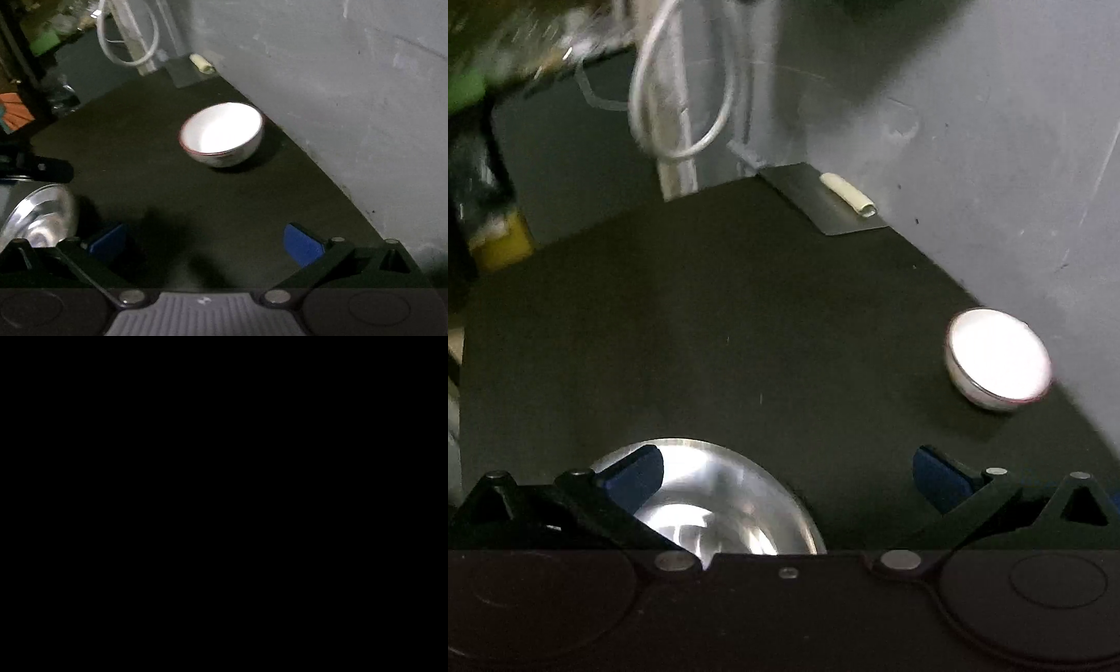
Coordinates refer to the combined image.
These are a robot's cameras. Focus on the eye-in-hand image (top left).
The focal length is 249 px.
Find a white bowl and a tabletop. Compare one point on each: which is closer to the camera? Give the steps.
White bowl: pixel (222, 134), depth ≈ 25.6 cm
Tabletop: pixel (141, 166), depth ≈ 30.4 cm
Comparison: 25.6 < 30.4
Closer: white bowl
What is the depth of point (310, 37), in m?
0.15
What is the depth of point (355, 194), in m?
0.19
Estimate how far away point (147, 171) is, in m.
0.29
